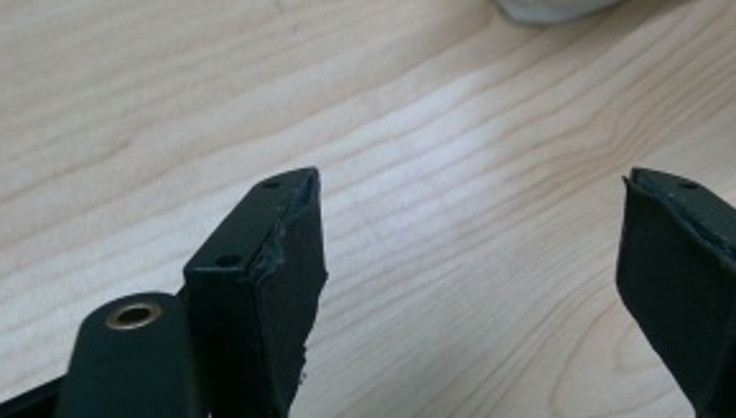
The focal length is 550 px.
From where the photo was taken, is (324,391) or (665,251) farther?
(324,391)

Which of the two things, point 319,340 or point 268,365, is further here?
point 319,340

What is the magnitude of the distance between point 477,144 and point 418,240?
3.9 cm

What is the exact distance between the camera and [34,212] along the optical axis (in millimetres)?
162

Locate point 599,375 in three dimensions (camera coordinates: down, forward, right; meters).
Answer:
(0.042, 0.133, 0.059)

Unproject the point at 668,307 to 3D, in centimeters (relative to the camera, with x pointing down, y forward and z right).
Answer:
(1.6, 8.7, 5.0)

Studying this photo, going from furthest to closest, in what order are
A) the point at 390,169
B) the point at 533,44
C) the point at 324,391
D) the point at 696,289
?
the point at 533,44 → the point at 390,169 → the point at 324,391 → the point at 696,289

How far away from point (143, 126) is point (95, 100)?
0.062 feet

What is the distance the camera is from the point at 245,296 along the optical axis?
7.6cm

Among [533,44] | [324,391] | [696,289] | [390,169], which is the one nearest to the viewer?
[696,289]

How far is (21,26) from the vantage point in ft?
0.65

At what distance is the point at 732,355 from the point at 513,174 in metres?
0.10

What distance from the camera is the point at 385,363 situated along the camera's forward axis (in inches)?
5.39

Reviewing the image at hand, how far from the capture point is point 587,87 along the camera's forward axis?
0.18 m

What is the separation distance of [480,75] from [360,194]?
2.43 inches

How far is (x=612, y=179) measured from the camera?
162 mm

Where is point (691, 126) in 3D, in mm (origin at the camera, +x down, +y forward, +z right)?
(-28, 172, 107)

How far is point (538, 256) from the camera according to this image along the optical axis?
0.492 ft

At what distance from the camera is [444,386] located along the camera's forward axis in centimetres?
13.3

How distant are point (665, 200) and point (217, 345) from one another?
0.07 meters

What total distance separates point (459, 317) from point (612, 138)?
0.08 m

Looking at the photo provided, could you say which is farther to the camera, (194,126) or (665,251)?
(194,126)

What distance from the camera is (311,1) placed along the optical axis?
0.20 m
